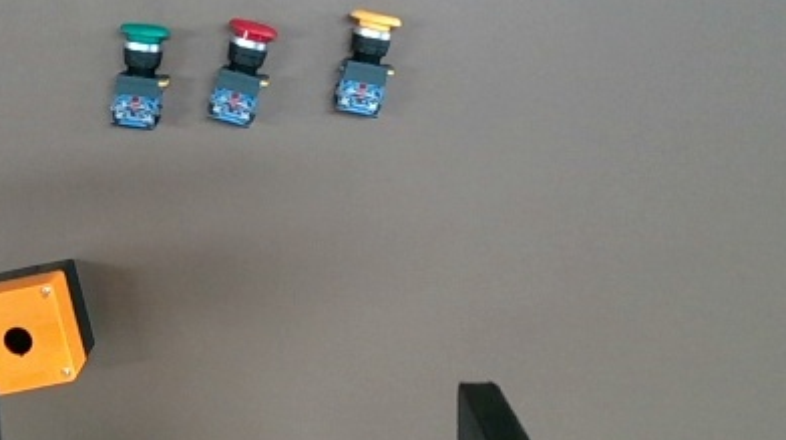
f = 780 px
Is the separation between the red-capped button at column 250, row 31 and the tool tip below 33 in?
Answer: Yes
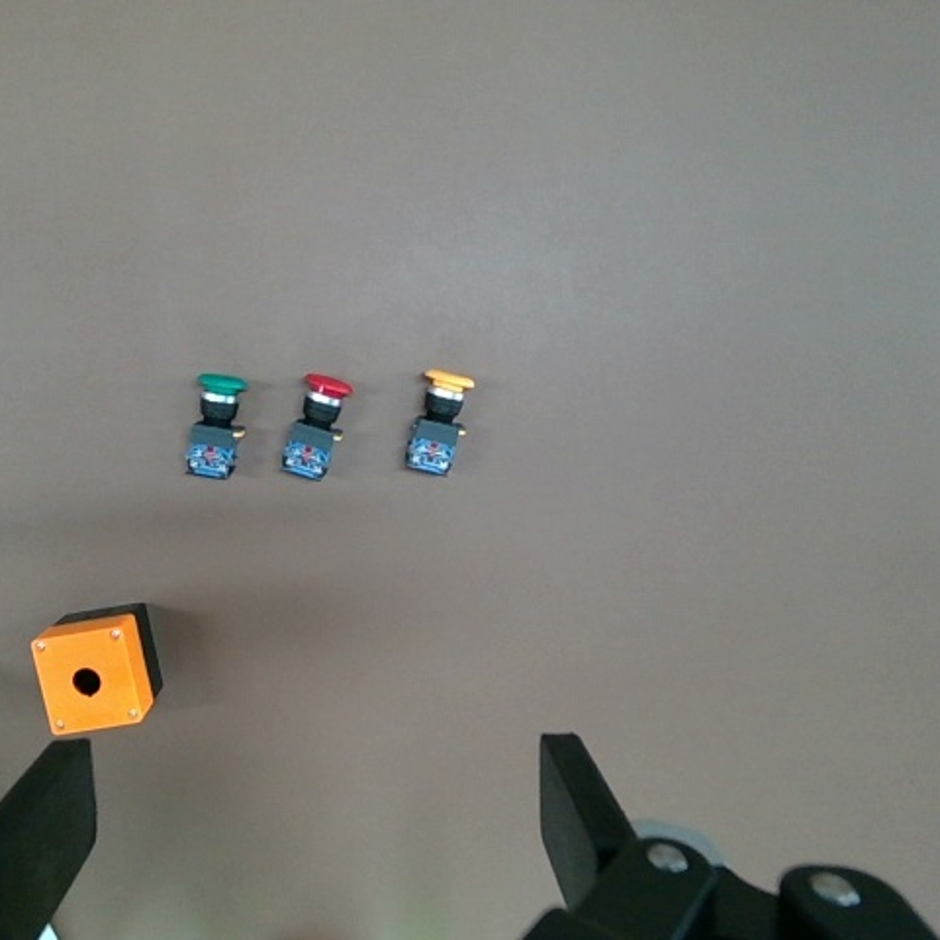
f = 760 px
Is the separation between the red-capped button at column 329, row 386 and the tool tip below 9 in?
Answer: No
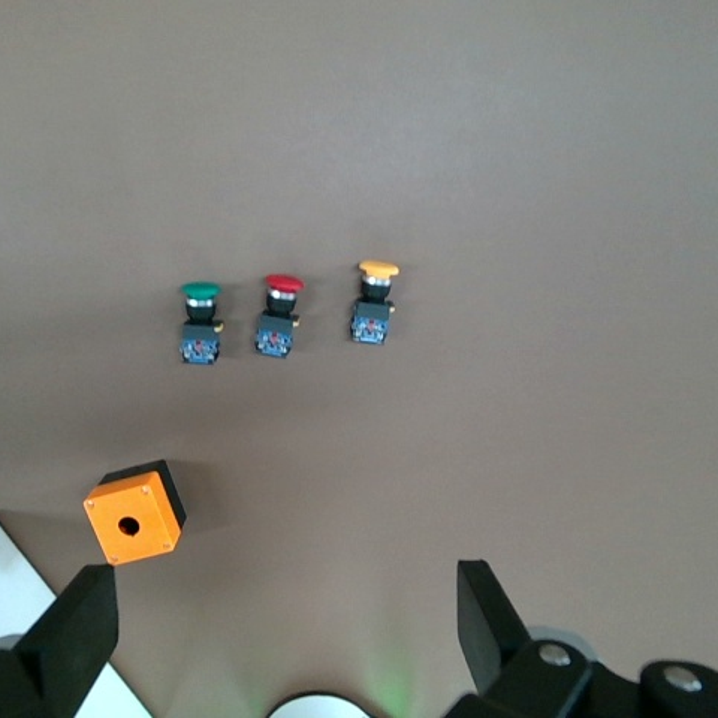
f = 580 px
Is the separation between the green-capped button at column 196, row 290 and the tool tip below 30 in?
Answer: Yes
